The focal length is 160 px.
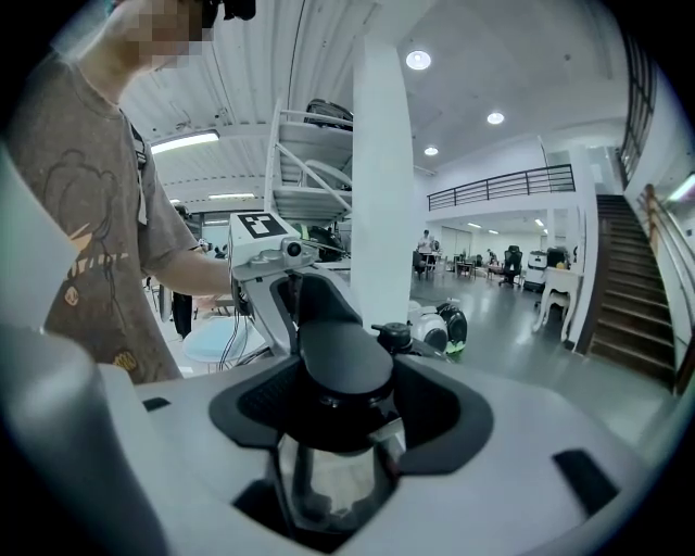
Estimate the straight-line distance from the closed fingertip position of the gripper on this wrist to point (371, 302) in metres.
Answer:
0.684

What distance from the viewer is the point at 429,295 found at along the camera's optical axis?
3.026 meters

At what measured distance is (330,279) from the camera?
18.3 centimetres

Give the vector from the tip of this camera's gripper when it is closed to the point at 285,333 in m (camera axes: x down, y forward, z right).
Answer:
(-0.007, 0.013, -0.042)

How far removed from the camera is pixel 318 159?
1195 millimetres

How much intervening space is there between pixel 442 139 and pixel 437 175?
1.834m

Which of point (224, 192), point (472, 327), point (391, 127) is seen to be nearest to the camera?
point (391, 127)

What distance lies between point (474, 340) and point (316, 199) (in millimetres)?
1944

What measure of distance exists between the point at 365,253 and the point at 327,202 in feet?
1.893

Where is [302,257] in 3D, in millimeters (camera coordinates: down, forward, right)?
(-21, 197, -56)

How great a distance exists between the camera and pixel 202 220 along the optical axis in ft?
12.969

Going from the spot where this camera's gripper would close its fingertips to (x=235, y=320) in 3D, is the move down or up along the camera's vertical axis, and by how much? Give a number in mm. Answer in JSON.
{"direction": "down", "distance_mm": 233}

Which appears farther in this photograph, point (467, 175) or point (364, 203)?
point (467, 175)

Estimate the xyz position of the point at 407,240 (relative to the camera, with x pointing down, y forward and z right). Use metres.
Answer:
(-0.166, 0.762, 0.293)

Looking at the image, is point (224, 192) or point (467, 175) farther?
point (467, 175)

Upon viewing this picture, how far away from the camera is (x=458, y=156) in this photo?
4.942 m

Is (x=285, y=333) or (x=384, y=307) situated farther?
(x=384, y=307)

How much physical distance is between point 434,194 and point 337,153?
7.026 m

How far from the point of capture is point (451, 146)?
4594 millimetres

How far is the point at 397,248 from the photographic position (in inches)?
29.81

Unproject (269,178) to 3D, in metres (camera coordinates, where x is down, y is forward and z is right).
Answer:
(-0.490, 0.718, -0.396)

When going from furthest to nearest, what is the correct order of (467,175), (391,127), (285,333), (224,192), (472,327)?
(467,175), (224,192), (472,327), (391,127), (285,333)

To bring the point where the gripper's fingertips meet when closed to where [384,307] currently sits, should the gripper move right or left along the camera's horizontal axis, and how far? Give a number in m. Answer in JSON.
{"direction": "right", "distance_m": 0.192}

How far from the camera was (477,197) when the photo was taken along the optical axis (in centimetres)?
466.1

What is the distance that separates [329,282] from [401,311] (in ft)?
2.385

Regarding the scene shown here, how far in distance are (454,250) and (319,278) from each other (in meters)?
7.506

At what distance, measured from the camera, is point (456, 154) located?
4.865 metres
